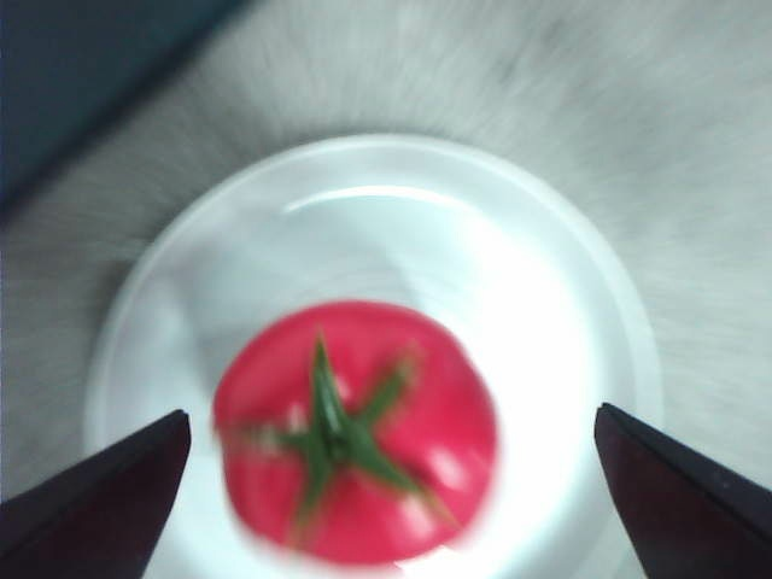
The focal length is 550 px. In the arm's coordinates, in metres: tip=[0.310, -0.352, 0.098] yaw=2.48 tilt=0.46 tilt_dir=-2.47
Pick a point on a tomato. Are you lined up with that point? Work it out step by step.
Tomato: at (362, 433)
Spot straight below the gripper: (391, 412)
Gap right in the image ≈ -0.008 m
Gap up in the image ≈ -0.005 m
Image right, in the arm's axes = (cos(yaw), sin(yaw)) = (cos(2.48), sin(2.48)) = (-0.789, 0.614)
Image up, in the arm's axes = (-sin(yaw), cos(yaw)) = (-0.614, -0.789)
Move = gap right * image right + gap up * image up = -0.008 * (-0.789, 0.614) + (-0.005) * (-0.614, -0.789) = (0.009, -0.001) m
Target = tip + move = (0.310, -0.352) + (0.009, -0.001) = (0.319, -0.353) m
Distance to move = sqrt(0.009^2 + (-0.001)^2) = 0.009 m
Lined up (within 0.02 m)? 0.009 < 0.02, so yes
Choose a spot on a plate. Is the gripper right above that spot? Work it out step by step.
Plate: at (543, 264)
Spot straight below the gripper: (391, 412)
Gap right in the image ≈ 0.061 m
Gap up in the image ≈ 0.046 m
Image right, in the arm's axes = (cos(yaw), sin(yaw)) = (cos(2.48), sin(2.48)) = (-0.789, 0.614)
Image up, in the arm's axes = (-sin(yaw), cos(yaw)) = (-0.614, -0.789)
Move = gap right * image right + gap up * image up = 0.061 * (-0.789, 0.614) + 0.046 * (-0.614, -0.789) = (-0.076, 0.001) m
Target = tip + move = (0.310, -0.352) + (-0.076, 0.001) = (0.234, -0.351) m
Distance to move = sqrt((-0.076)^2 + 0.001^2) = 0.076 m
Lined up (within 0.02 m)? 0.076 >= 0.02, so no
